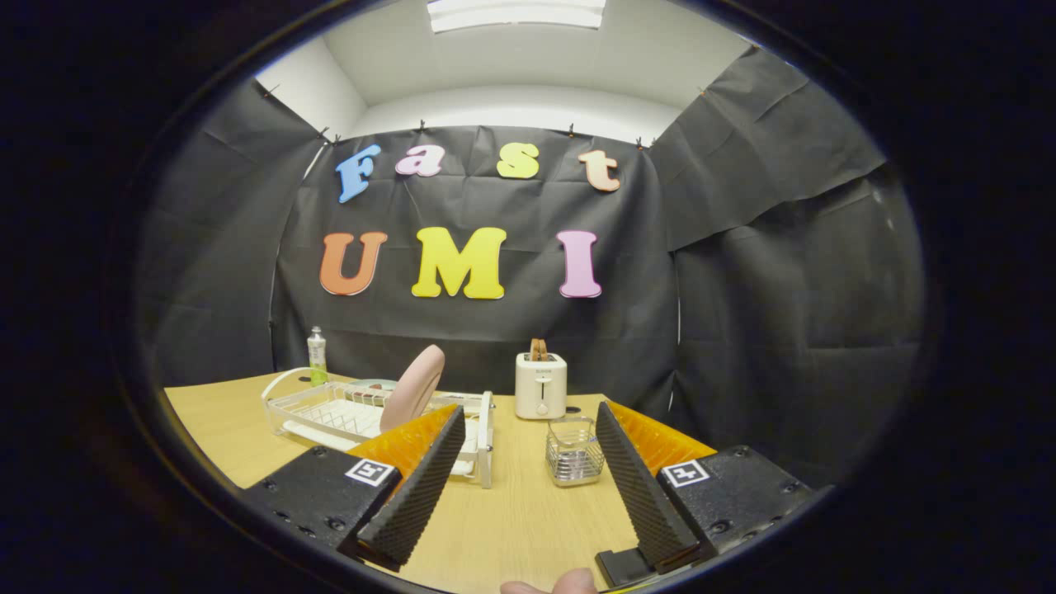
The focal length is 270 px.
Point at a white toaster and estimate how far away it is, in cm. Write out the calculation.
Location: (540, 384)
Endpoints: (515, 386), (566, 386)
Apparent size = 566 - 515 = 51 px
Physical size: about 12.2 cm
Depth = focal length * physical size / apparent size = 270 * 12.2 / 51 = 64.6 cm
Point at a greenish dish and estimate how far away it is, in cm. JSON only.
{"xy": [370, 383], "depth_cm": 72.0}
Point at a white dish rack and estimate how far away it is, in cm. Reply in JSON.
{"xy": [330, 412], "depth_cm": 41.3}
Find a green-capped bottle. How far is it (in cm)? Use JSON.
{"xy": [317, 355], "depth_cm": 57.8}
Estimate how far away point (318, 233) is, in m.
0.851
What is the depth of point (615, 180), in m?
1.049
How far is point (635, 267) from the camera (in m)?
1.019
